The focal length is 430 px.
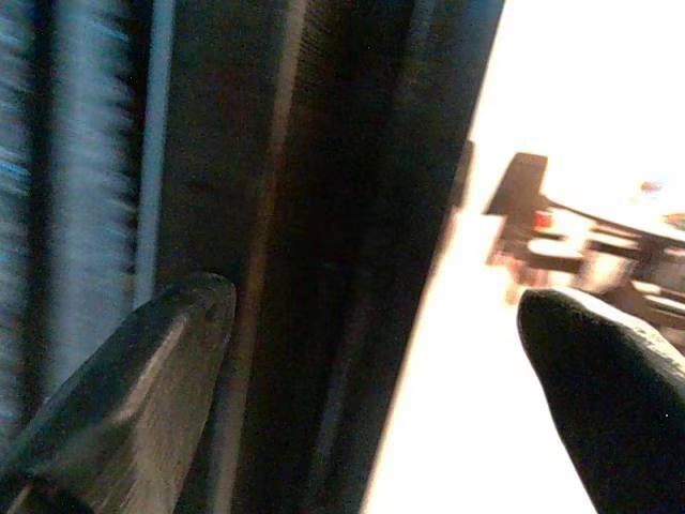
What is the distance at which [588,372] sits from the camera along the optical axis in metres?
0.078

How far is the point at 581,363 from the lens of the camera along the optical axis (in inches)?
3.18

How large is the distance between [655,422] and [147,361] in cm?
7.4

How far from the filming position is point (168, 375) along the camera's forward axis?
0.064 m

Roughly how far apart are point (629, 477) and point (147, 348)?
78 mm

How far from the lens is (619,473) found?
0.071m

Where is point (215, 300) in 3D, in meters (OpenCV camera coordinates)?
(-0.025, 0.009, 0.085)

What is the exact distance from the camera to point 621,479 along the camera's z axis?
0.070 m

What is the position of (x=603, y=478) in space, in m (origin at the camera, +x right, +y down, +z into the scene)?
(0.044, 0.038, 0.073)

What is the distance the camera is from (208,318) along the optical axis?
81mm

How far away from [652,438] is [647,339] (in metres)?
0.015

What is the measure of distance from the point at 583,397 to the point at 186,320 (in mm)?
72

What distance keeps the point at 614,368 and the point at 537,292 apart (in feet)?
0.093

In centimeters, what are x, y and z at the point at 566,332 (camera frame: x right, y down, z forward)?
(4.4, 1.6, 8.6)

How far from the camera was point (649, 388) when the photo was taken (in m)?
0.064

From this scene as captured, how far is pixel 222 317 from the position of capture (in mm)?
88

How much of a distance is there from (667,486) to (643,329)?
2.6 centimetres

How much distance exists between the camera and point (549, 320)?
9.1 centimetres
